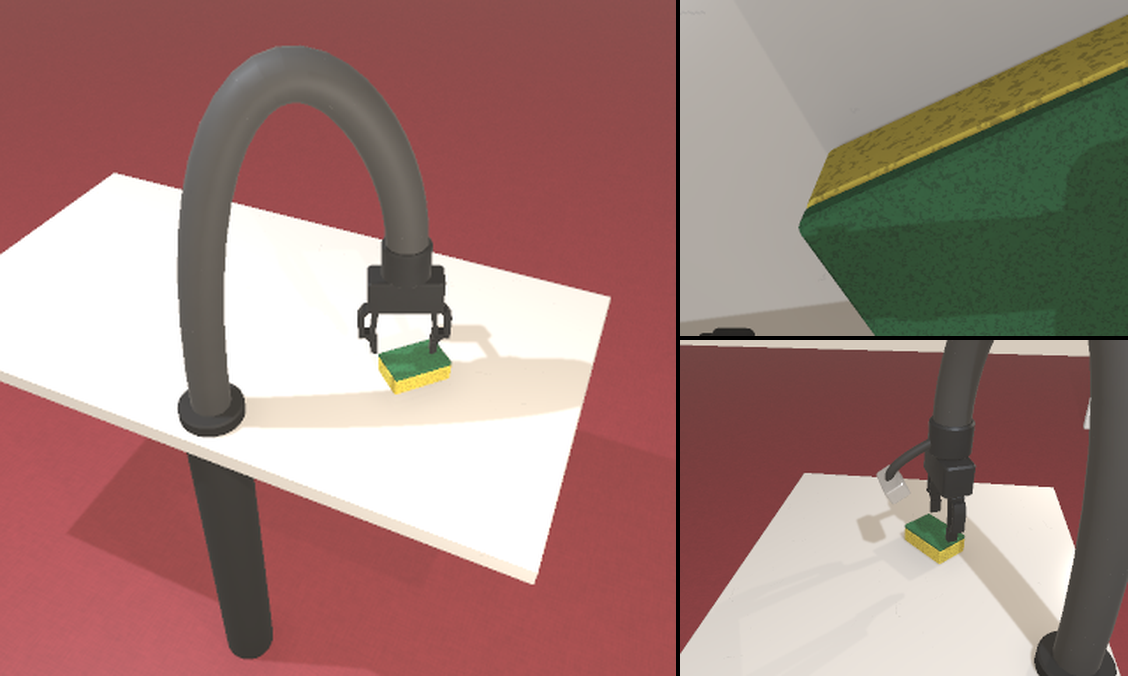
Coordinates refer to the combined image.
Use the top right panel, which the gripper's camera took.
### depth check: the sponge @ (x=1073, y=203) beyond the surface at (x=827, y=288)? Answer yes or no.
no

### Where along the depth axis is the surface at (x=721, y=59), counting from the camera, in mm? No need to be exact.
138

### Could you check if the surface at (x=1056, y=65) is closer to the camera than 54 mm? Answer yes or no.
no

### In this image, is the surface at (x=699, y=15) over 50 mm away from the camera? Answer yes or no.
yes

